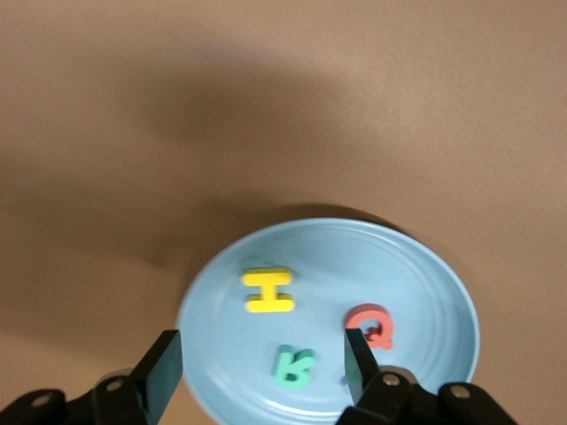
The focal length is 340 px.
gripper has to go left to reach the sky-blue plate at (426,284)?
no

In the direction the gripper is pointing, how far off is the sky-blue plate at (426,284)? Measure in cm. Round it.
roughly 6 cm

